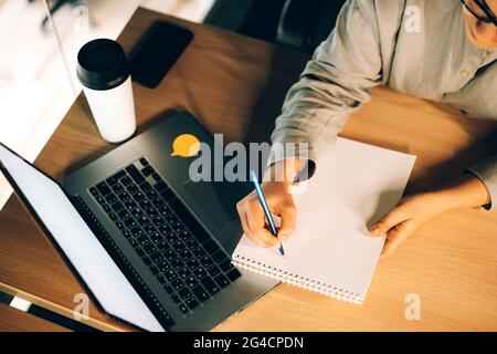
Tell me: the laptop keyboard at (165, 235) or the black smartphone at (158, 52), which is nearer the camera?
laptop keyboard
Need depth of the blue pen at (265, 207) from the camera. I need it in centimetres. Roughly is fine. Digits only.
102
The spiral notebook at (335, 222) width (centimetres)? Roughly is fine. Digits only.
14
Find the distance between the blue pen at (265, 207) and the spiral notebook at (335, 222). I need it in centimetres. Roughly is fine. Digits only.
12
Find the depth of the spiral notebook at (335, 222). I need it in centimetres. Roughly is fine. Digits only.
108
